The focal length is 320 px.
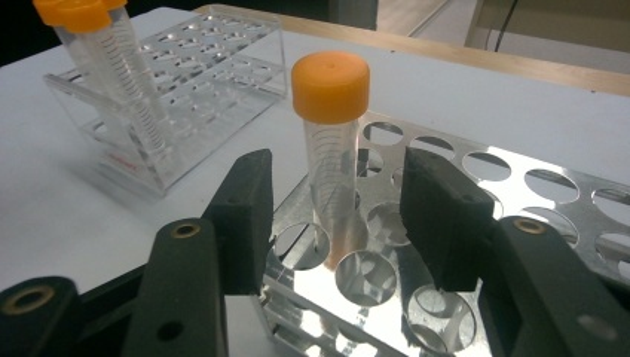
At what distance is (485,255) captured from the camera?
74mm

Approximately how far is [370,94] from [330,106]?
0.25 m

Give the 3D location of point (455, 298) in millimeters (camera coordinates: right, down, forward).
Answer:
(38, 32, 87)

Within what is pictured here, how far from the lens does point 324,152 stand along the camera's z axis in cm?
9.5

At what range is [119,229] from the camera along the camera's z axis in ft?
0.68

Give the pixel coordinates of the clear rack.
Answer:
(184,89)

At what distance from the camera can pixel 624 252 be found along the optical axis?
0.346 feet

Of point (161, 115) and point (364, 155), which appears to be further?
point (161, 115)

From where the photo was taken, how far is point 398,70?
345mm

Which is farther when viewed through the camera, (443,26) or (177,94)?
(443,26)

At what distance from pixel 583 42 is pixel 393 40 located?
117.7 cm

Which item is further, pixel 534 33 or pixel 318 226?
pixel 534 33

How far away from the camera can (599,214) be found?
0.372ft

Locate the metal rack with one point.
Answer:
[537, 195]

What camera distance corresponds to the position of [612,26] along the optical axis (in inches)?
43.39

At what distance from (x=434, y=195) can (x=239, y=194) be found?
49 mm

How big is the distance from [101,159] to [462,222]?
27.2cm

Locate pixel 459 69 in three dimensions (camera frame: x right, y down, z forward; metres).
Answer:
(0.156, -0.117, 0.342)

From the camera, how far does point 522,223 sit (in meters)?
0.07
